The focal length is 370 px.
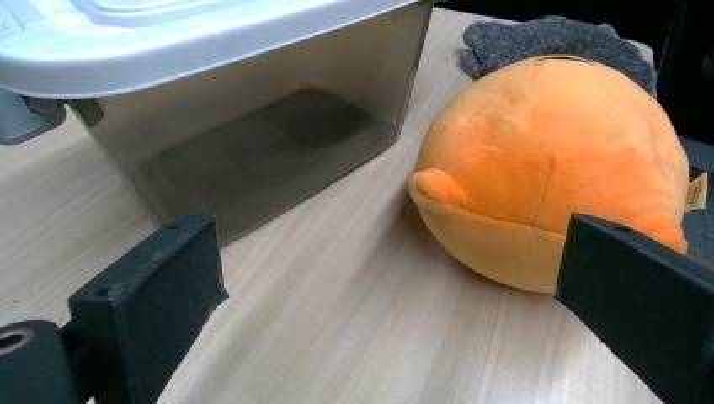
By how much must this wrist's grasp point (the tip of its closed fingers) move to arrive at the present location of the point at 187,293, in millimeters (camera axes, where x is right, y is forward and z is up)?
(-45, -36, -12)

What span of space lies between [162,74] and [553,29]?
0.40 m

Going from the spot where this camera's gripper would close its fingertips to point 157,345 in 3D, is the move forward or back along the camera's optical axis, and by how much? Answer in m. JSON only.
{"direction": "back", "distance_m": 0.047}

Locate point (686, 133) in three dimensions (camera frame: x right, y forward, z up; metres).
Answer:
(1.003, 1.107, 0.210)

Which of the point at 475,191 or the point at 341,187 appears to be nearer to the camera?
the point at 475,191

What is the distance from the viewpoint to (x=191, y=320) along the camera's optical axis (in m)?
0.08

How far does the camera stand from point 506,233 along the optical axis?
0.504 feet

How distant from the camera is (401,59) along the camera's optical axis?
0.22 metres

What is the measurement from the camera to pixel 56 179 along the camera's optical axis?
10.59 inches

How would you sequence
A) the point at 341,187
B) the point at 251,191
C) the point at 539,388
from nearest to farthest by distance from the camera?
the point at 539,388
the point at 251,191
the point at 341,187

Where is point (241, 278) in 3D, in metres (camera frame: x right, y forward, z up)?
(-0.066, 0.210, -0.044)

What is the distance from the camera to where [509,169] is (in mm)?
152

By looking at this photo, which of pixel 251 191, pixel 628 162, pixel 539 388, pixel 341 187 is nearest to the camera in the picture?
pixel 628 162

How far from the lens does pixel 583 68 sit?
6.82 inches

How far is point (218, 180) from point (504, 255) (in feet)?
0.46

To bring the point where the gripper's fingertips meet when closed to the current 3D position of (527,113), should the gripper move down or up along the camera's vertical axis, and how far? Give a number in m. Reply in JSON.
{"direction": "up", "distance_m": 0.046}

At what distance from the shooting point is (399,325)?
19.0 cm

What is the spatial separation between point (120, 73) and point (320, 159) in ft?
0.39

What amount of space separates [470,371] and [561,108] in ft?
0.41

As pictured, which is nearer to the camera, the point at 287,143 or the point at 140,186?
the point at 140,186

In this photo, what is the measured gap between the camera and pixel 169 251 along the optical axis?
0.234 feet

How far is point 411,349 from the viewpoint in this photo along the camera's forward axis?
181 millimetres

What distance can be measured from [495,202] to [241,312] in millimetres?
140

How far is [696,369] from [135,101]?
0.17m

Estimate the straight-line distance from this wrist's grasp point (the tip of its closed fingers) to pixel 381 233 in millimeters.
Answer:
121

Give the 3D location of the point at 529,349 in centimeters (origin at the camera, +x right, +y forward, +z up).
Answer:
(8.6, 18.1, -7.3)

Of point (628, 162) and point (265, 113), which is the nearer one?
point (628, 162)
